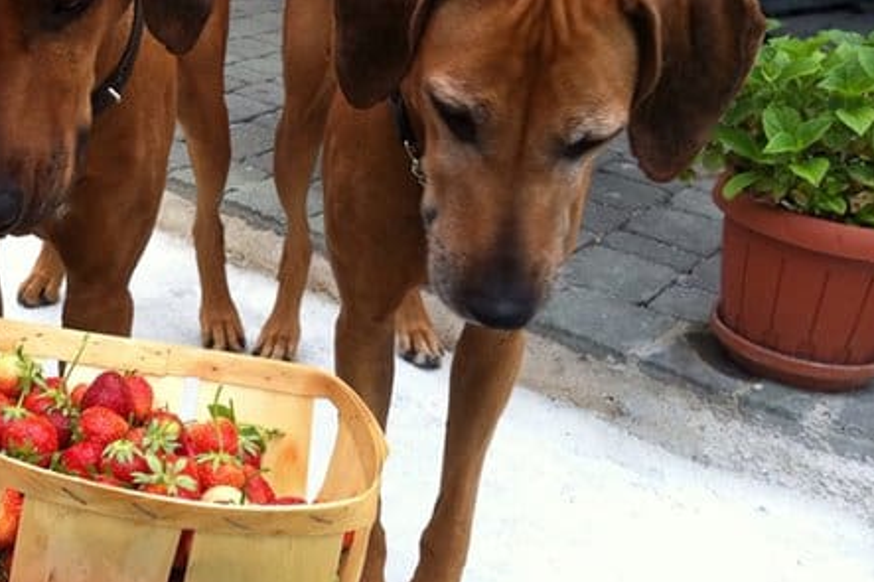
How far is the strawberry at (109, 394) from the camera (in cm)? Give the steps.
Edge pixels: (80, 399), (132, 400)
Physical span: about 2.9 cm
Span in the image = sqrt((132 - 80)^2 + (400 - 399)^2) = 52 px
Focal length: about 1420 px
Distance = focal length * physical span / span in the image = 1420 * 2.9 / 52 = 79.2 cm
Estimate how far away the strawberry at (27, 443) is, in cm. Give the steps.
Edge pixels: (2, 440), (58, 440)
Physical span: about 2.9 cm
Span in the image = 58 - 2 = 56 px
Distance = focal length * physical span / span in the image = 1420 * 2.9 / 56 = 73.5 cm
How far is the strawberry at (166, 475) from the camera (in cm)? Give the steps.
Edge pixels: (133, 474), (199, 483)
Physical span: about 3.3 cm
Span in the image = sqrt((199 - 133)^2 + (483 - 474)^2) = 67 px
Distance = focal length * physical span / span in the image = 1420 * 3.3 / 67 = 69.9 cm
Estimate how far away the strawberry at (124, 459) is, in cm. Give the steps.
Edge pixels: (125, 437), (125, 486)
Physical span: about 2.5 cm
Span in the image = 486 - 437 = 49 px
Distance = focal length * physical span / span in the image = 1420 * 2.5 / 49 = 72.4 cm
